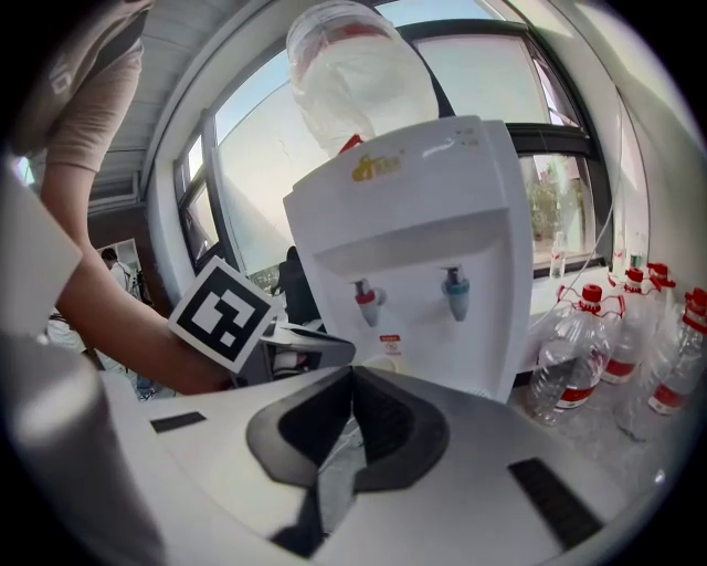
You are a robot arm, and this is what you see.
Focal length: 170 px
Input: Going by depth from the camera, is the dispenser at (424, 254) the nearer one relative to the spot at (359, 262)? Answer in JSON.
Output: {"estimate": true}
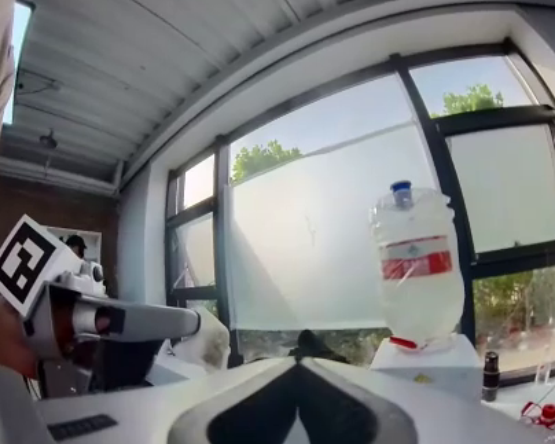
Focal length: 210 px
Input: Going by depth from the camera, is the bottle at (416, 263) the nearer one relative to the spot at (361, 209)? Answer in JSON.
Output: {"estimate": true}
